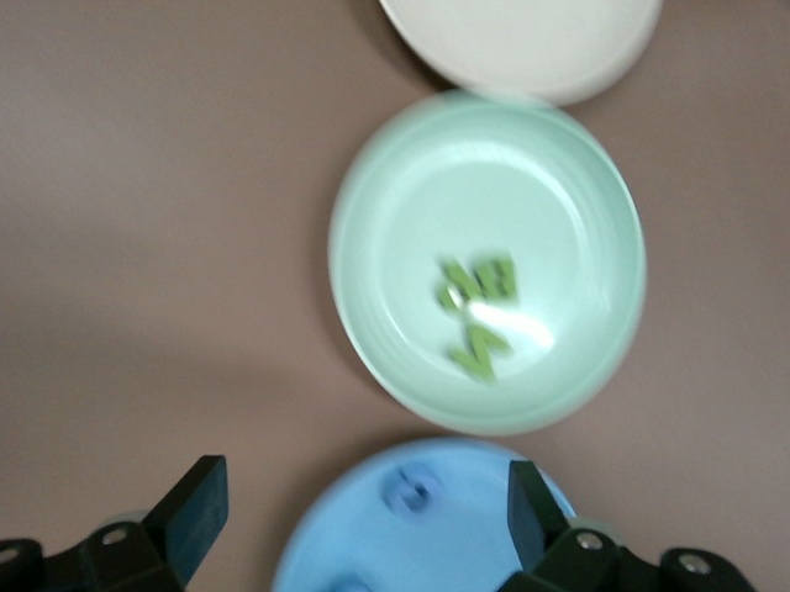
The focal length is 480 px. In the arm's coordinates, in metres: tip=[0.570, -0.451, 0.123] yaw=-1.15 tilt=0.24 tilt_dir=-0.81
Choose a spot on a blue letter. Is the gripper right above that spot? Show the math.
Blue letter: pixel (412, 490)
Spot straight below the gripper: (334, 403)
Offset right in the image: about 0.047 m
Offset up in the image: about -0.057 m
Image right, in the arm's axes = (cos(yaw), sin(yaw)) = (cos(-1.15), sin(-1.15)) = (0.408, -0.913)
Image up, in the arm's axes = (-sin(yaw), cos(yaw)) = (0.913, 0.408)
Move = offset right * image right + offset up * image up = 0.047 * (0.408, -0.913) + (-0.057) * (0.913, 0.408) = (-0.033, -0.066) m
Target = tip + move = (0.570, -0.451) + (-0.033, -0.066) = (0.537, -0.517) m
Distance to move = sqrt((-0.033)^2 + (-0.066)^2) = 0.074 m
Lined up (within 0.02 m)? 0.074 >= 0.02, so no
